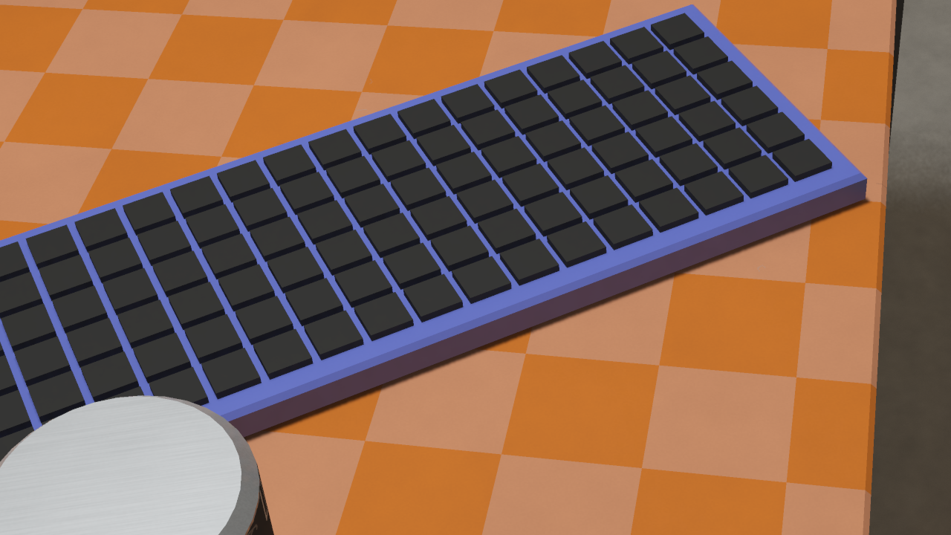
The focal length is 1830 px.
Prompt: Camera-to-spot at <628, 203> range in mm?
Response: Around 680 mm.

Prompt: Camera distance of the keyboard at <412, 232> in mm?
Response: Around 674 mm.

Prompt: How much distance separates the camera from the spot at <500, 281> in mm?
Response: Around 651 mm.

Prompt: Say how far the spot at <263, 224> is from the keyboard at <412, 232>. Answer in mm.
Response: Around 58 mm.

